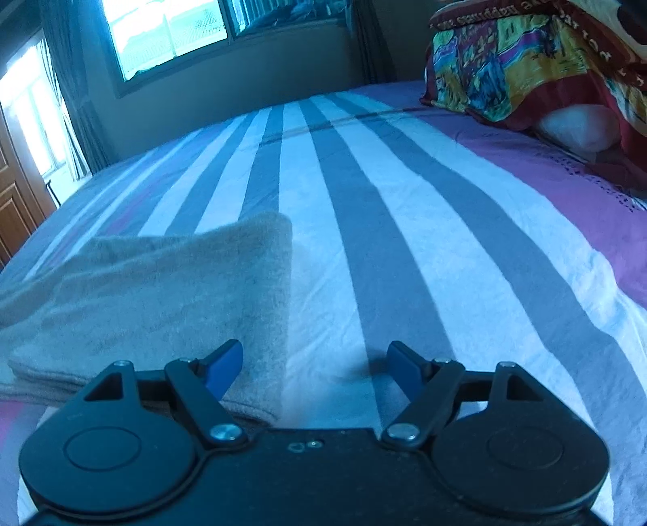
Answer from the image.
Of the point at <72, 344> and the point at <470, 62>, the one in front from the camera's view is the point at <72, 344>.
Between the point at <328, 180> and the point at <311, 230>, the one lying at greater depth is the point at <328, 180>.
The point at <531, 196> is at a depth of 0.237 metres.
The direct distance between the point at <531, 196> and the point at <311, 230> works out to 0.222 metres.
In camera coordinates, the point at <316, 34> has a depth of 1.463 metres.
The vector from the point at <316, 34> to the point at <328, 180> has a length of 1.798 metres.
